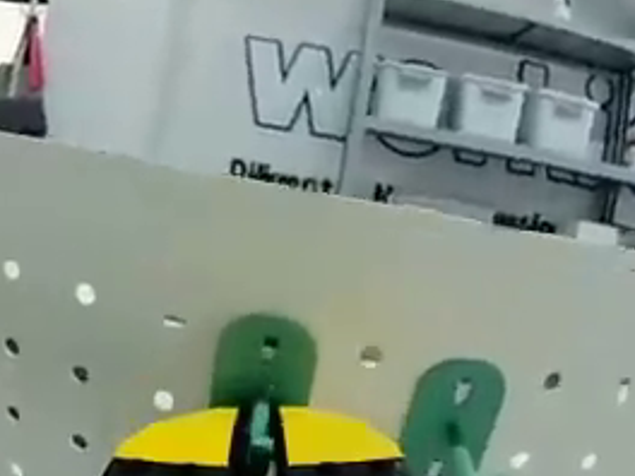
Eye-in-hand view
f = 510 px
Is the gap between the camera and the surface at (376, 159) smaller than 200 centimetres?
nope
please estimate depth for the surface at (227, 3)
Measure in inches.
roughly 94.4 inches
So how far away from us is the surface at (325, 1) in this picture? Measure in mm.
roughly 2382 millimetres
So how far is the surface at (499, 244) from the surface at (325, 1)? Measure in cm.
roughly 255.7 centimetres
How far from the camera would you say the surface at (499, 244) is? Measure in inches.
roughly 4.7 inches
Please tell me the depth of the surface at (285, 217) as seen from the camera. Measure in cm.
roughly 12.1 centimetres
